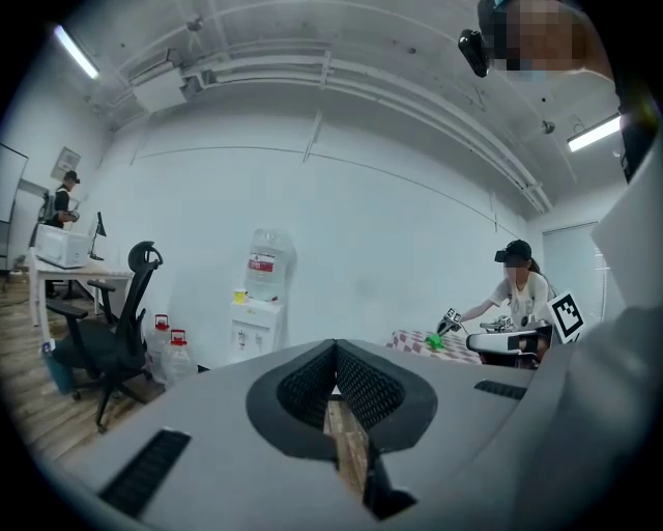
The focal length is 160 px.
Give me the range from the camera to the dispenser at (255, 323).
Answer: approx. 0.827 m
Work out how far point (369, 287) is from point (297, 300).
Answer: approx. 0.567 m
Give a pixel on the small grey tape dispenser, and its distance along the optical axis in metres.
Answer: small grey tape dispenser not found
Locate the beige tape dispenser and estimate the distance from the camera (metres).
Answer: not found
